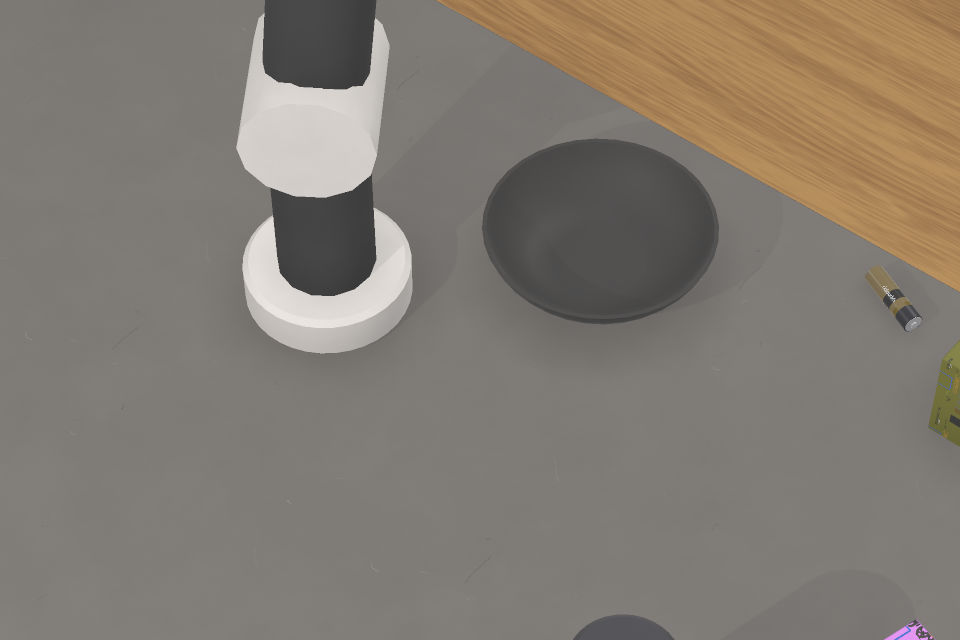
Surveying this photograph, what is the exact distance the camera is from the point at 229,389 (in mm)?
1809

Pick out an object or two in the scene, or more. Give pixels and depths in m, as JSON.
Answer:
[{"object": "battery", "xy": [893, 298], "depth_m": 1.836}]

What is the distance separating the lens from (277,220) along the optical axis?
1.778 meters

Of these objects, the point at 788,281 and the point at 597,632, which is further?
the point at 788,281

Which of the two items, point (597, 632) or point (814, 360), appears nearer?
point (597, 632)

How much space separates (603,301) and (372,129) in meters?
0.252

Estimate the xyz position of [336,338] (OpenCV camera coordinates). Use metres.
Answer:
(-0.095, 0.012, 1.810)

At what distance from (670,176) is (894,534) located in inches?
12.06

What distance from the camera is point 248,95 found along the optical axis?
1681 millimetres

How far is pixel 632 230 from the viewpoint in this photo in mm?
1887

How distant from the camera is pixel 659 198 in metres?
1.887

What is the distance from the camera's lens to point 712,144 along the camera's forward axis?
2915mm

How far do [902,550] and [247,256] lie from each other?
47.4cm

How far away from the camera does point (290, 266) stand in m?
1.800

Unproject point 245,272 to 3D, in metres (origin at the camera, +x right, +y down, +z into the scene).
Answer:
(-0.156, -0.032, 1.829)

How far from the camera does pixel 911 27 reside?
3.021 metres

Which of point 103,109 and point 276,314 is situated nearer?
point 276,314

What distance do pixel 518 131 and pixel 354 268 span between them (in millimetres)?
211
